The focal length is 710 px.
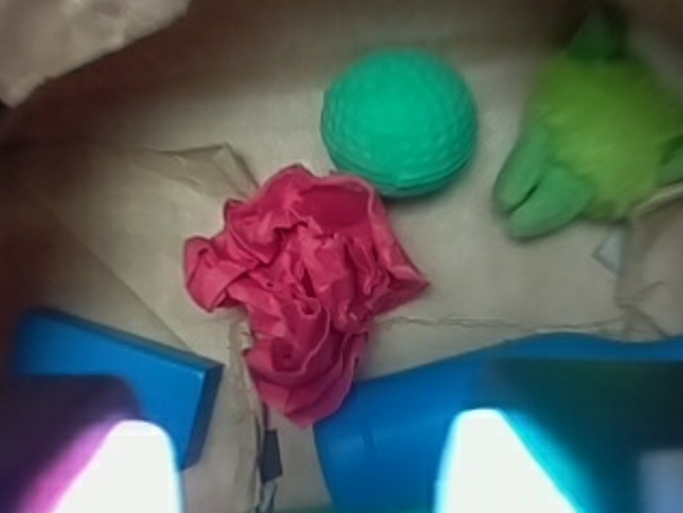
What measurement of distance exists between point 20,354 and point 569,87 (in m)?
0.168

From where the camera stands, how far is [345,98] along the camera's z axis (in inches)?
7.27

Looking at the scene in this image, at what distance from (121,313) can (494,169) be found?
0.116 meters

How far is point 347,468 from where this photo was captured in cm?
17.8

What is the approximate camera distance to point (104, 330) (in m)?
0.203

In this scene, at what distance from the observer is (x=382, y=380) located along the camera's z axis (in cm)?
18.2

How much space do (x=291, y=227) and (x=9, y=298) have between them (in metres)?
0.100

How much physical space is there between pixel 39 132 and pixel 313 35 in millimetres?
90

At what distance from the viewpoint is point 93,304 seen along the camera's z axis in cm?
21.1

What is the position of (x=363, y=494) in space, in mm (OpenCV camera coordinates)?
(5, 58, 181)

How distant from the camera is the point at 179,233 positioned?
0.683 feet

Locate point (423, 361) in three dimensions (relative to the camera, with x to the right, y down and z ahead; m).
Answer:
(0.023, 0.029, 0.203)

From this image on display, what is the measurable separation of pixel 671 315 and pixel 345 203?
0.301 ft

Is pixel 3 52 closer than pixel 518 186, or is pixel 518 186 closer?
pixel 3 52

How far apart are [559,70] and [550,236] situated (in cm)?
4.7

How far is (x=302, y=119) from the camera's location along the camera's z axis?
0.203m

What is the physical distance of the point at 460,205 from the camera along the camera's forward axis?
20.2cm

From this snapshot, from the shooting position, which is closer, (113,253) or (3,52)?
(3,52)

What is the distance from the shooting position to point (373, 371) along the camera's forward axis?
205 millimetres

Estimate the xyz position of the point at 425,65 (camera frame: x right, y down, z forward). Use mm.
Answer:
(22, -50, 185)

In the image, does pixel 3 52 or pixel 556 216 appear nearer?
pixel 3 52
